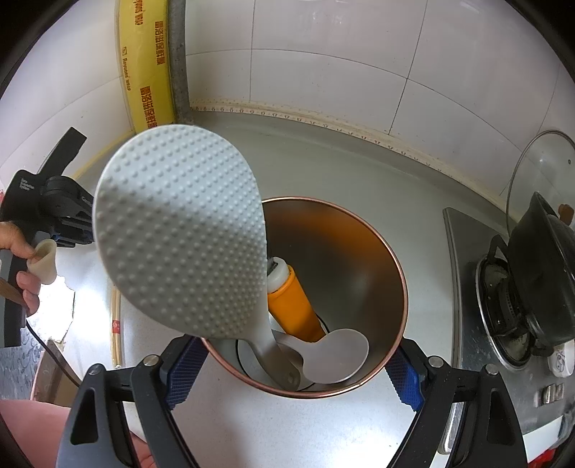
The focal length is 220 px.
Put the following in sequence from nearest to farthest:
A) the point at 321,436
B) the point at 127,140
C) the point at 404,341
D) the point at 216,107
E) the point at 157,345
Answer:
the point at 404,341
the point at 321,436
the point at 157,345
the point at 127,140
the point at 216,107

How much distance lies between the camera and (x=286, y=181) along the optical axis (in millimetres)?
318

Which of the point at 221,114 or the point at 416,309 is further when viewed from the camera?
the point at 221,114

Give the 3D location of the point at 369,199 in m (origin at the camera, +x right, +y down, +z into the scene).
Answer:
(0.123, -0.079, 0.314)

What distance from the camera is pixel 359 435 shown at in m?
0.14

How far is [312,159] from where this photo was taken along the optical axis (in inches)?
14.22

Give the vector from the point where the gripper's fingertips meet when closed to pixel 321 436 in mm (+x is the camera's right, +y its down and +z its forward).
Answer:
(27, 121, 10)

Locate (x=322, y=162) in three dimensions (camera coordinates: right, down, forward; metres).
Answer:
(0.058, -0.154, 0.358)

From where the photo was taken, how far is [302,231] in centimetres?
12.5

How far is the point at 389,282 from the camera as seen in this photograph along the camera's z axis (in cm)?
10.2

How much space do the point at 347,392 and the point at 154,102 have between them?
1.610 feet

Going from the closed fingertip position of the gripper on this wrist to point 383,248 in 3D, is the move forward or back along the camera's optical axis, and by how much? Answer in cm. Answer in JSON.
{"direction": "back", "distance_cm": 2.6}

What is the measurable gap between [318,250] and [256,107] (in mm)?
396

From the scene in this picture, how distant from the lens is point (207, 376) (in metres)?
0.16

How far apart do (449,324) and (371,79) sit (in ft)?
1.28

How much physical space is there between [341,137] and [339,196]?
5.89 inches

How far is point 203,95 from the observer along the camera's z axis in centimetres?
38.7

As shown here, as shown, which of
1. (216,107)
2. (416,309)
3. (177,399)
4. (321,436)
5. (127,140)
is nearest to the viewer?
(177,399)

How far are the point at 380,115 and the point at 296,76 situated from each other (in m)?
0.17

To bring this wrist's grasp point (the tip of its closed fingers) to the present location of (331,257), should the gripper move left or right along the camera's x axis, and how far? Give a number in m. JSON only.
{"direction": "right", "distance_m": 0.025}

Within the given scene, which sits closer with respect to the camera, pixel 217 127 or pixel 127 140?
pixel 127 140

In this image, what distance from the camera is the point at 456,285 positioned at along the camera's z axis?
0.24 metres

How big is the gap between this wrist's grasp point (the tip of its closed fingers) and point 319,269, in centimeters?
3.4

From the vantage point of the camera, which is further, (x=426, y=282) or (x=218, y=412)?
(x=426, y=282)

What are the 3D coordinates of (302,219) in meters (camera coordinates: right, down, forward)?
(0.007, -0.018, 0.118)

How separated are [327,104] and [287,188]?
0.20 m

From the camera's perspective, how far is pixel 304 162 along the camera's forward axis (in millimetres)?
354
